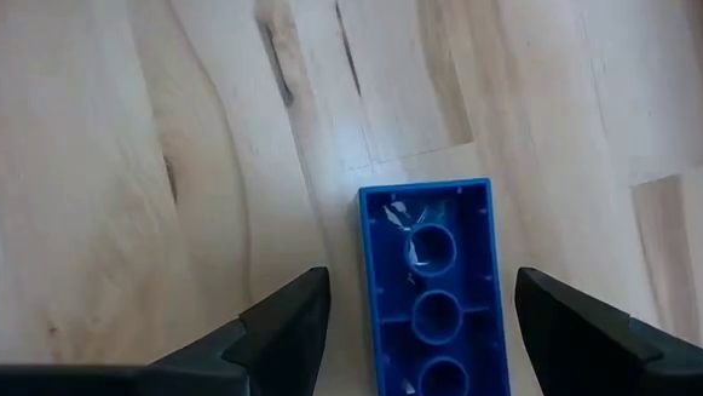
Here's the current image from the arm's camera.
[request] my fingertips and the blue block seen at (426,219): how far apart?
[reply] 2.3 cm.
